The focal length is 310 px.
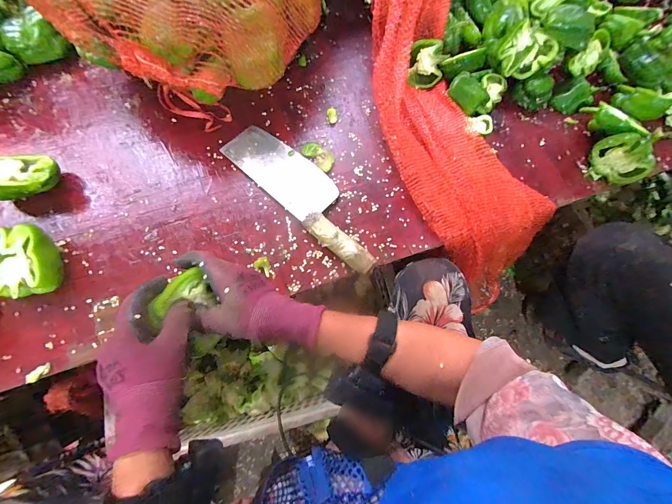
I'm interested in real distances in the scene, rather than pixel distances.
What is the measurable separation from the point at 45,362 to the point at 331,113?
22.93 inches

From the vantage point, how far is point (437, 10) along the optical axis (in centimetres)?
54.0

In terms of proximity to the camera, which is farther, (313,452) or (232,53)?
(232,53)

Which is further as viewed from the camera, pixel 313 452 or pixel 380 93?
pixel 380 93

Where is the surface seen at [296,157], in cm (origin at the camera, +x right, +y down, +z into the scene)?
(-6.7, -16.0, 53.2)

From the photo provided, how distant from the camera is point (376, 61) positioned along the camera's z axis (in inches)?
20.68

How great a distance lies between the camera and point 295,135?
55.0cm

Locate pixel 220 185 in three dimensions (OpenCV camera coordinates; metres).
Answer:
(-0.189, -0.109, 0.514)

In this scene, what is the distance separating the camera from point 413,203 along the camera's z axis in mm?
513

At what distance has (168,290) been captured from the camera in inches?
12.70

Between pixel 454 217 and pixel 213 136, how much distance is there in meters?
0.43

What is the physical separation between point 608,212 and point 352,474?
69.7cm

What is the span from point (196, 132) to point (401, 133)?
1.143ft

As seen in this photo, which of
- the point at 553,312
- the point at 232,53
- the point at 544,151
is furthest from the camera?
the point at 553,312

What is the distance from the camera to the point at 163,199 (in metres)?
0.51

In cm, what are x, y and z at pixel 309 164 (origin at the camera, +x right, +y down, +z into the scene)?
(-4.5, -14.8, 53.0)

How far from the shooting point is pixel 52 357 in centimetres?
44.9

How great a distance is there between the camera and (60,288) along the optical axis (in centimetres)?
46.8

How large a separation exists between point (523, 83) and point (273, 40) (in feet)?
1.42

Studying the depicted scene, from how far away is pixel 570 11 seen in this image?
50.8 cm

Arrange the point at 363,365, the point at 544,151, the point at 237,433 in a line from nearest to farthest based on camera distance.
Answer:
the point at 363,365 → the point at 237,433 → the point at 544,151

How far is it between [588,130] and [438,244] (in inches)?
13.52

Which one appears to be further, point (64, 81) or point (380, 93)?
point (64, 81)
